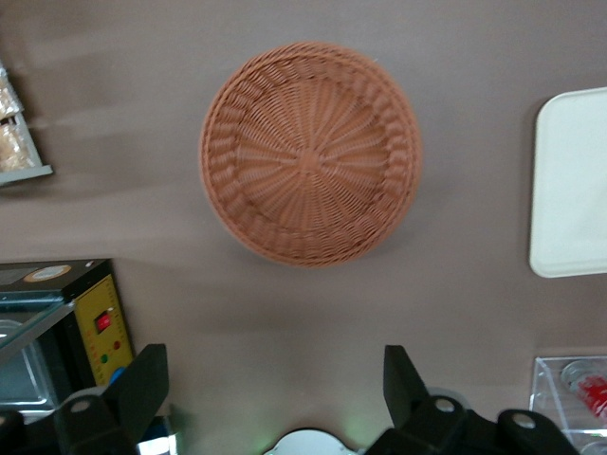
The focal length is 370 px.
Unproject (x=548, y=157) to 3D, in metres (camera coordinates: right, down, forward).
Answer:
(0.340, -0.105, 0.512)

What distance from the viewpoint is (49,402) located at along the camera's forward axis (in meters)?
0.57

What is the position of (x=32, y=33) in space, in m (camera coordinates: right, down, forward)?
(-0.382, -0.278, 0.513)

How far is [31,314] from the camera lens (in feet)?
1.66

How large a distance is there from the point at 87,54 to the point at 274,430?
70.1 centimetres

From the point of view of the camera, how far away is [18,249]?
0.62 m

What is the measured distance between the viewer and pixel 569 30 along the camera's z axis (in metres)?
0.47

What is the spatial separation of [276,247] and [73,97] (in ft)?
1.22

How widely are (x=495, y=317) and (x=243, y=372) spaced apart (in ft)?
1.45

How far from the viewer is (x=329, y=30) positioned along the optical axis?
485 mm

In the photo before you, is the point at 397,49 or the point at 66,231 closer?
the point at 397,49

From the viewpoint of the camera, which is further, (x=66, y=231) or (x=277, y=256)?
(x=66, y=231)

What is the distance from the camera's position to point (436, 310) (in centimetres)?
59.8

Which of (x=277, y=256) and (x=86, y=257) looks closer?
(x=277, y=256)

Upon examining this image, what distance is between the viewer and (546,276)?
1.845 ft

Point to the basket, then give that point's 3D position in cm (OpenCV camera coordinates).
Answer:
(310, 153), at (0.6, -11.2, 52.1)

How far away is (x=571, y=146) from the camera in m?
0.51

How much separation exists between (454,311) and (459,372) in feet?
0.39

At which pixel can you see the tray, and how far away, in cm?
(574, 181), 52.0 cm
